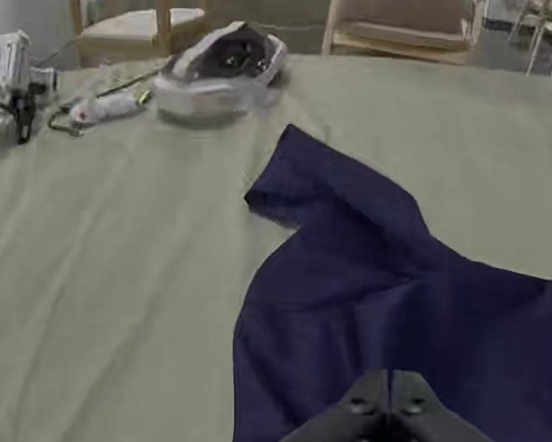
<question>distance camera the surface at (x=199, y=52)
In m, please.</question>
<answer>about 0.601 m</answer>
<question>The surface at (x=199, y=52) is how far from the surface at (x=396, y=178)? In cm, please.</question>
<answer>about 37.3 cm</answer>
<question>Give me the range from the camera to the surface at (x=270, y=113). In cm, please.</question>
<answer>about 63.1 cm</answer>
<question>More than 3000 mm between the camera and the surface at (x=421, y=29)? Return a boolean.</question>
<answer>false</answer>
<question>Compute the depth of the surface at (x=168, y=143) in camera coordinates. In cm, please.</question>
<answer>about 57.8 cm</answer>
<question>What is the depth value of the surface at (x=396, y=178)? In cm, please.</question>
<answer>about 47.7 cm</answer>
